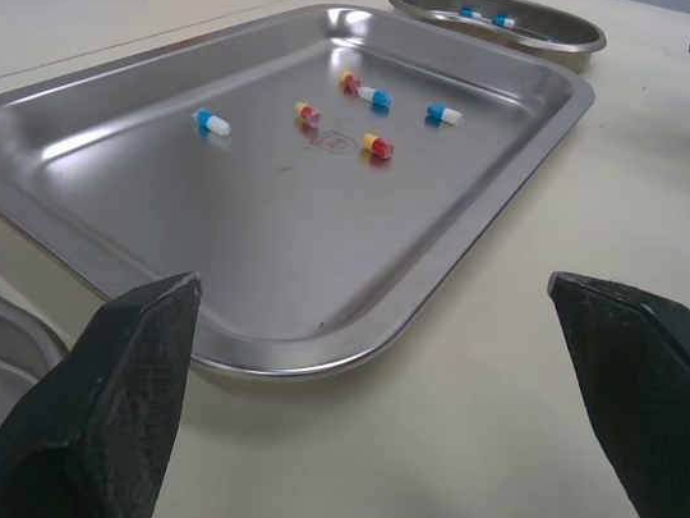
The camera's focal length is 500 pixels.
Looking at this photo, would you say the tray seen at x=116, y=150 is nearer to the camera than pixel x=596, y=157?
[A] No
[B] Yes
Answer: B
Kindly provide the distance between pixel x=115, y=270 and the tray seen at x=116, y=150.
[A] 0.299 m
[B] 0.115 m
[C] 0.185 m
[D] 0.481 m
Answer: B
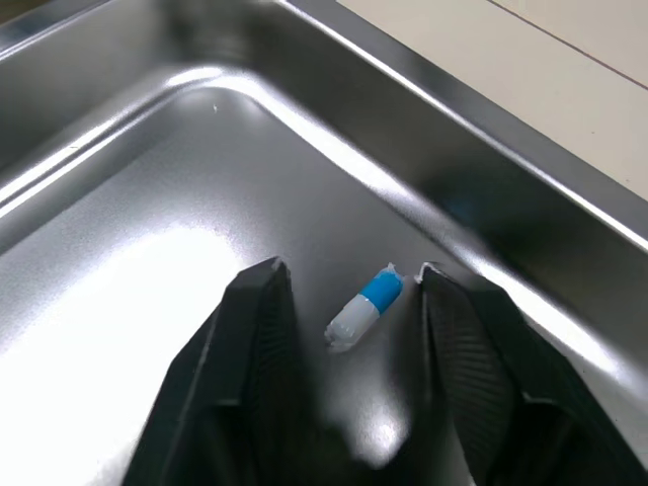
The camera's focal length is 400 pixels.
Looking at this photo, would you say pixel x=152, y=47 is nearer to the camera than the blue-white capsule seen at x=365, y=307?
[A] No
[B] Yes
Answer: A
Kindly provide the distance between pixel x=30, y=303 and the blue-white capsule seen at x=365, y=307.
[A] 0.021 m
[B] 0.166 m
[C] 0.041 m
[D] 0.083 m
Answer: D
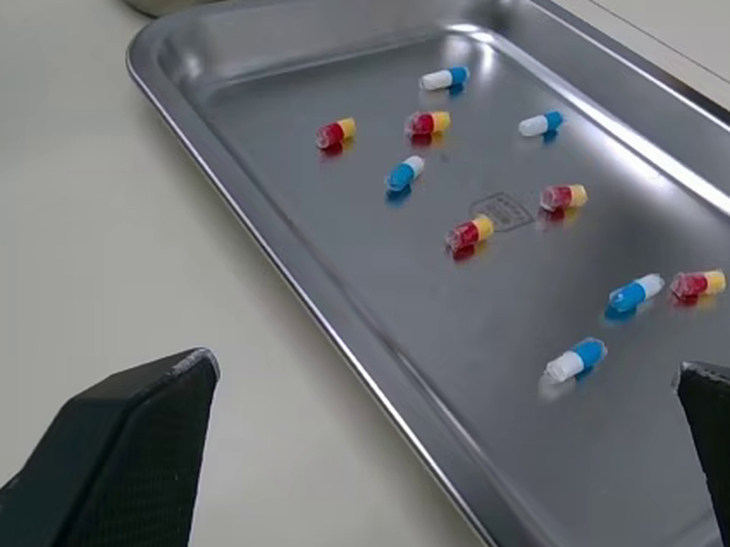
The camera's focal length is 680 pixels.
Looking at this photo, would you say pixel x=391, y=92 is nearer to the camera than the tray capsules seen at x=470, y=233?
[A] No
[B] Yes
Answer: A
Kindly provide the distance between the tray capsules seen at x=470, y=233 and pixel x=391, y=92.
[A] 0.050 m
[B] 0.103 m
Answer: B
